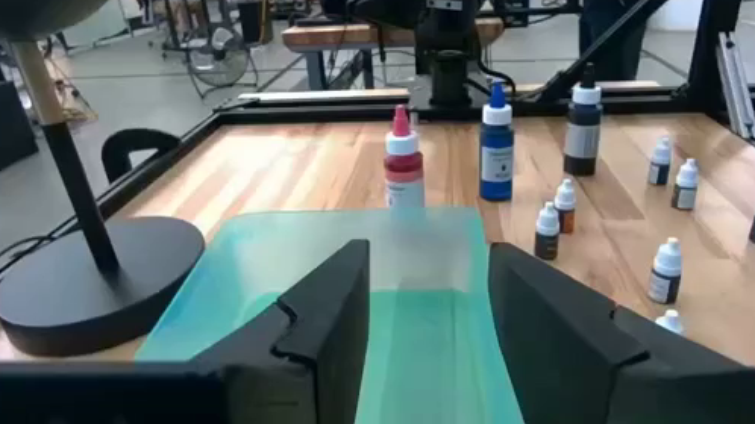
**Which direction, left or right, must x grow across the image so that the white cap near (667, 265) gets a smaller x than the bottle near (405, 156)?**
left

**In a photo editor, should I drag the white cap near (667, 265) right or left to bring it horizontally closer to the bottle near (405, 156)?**
left

